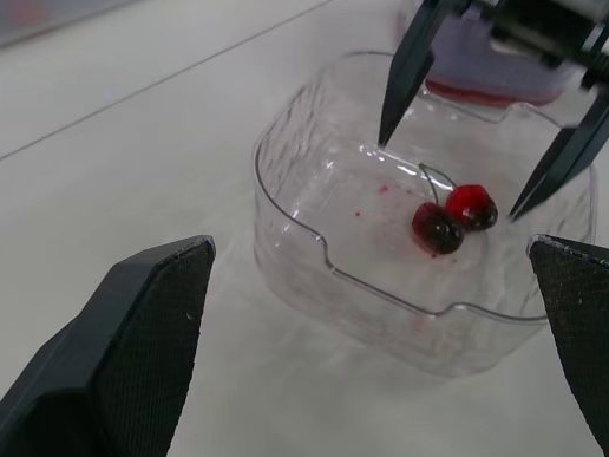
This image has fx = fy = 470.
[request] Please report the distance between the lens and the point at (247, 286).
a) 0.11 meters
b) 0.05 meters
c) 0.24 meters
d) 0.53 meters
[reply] c
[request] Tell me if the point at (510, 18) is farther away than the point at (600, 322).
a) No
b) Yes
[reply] b
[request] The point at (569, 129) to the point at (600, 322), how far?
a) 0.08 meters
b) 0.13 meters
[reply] b
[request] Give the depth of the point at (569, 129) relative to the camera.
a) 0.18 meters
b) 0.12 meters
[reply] a
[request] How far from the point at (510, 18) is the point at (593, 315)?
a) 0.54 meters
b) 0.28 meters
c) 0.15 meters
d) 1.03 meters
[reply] c
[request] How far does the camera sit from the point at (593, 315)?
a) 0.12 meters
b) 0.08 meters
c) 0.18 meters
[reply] b
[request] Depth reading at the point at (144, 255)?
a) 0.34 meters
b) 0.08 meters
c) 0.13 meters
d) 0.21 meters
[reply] b
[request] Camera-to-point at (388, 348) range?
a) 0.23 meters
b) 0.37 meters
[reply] a
